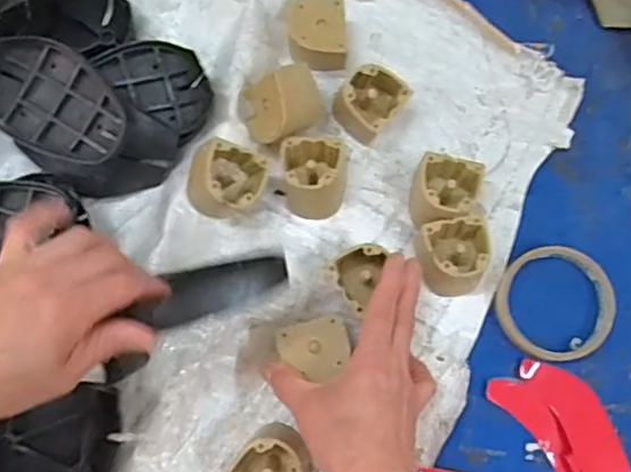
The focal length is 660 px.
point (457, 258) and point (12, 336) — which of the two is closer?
point (12, 336)

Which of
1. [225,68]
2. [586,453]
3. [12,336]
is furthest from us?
[225,68]

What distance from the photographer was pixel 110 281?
0.366m

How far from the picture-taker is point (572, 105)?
53.1 centimetres

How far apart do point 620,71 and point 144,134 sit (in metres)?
0.388

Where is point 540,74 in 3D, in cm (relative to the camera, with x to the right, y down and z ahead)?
(18.3, -13.1, 53.4)

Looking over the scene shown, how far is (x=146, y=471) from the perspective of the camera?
0.464 meters

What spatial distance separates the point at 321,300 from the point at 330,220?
0.063 metres

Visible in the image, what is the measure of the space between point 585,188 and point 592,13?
0.494ft

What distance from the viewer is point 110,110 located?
0.472 m

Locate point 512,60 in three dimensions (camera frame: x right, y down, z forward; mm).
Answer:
(162, -145, 539)

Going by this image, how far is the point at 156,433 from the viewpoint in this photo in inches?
18.35

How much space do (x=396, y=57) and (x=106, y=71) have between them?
23.4 cm

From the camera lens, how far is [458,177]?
50.4cm

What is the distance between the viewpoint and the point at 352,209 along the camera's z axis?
51.5 centimetres

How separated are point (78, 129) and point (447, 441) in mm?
351

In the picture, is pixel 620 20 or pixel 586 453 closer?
pixel 586 453

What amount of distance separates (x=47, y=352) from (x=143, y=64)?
0.259 m

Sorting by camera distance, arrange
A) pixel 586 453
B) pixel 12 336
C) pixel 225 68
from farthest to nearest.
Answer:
pixel 225 68
pixel 586 453
pixel 12 336

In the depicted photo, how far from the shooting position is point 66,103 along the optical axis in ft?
1.578

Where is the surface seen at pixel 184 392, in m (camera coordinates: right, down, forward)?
(-0.094, 0.113, 0.474)

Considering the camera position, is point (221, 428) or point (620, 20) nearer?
point (221, 428)

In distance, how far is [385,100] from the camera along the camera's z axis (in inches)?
20.62
